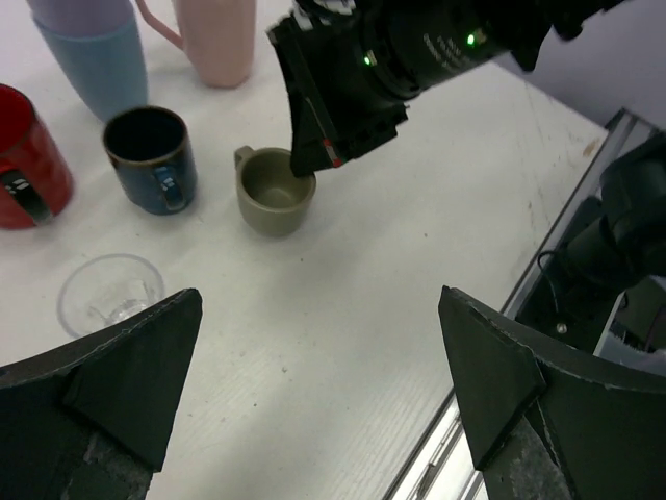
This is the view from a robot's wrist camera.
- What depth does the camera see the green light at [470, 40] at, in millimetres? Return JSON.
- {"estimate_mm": 182}
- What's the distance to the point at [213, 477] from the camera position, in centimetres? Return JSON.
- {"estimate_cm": 27.9}
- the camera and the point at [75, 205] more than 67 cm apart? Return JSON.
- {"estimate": false}
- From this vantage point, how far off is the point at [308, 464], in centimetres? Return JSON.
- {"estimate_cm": 29.2}
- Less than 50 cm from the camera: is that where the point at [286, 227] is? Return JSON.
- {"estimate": true}
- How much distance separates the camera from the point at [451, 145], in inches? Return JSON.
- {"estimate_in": 18.8}
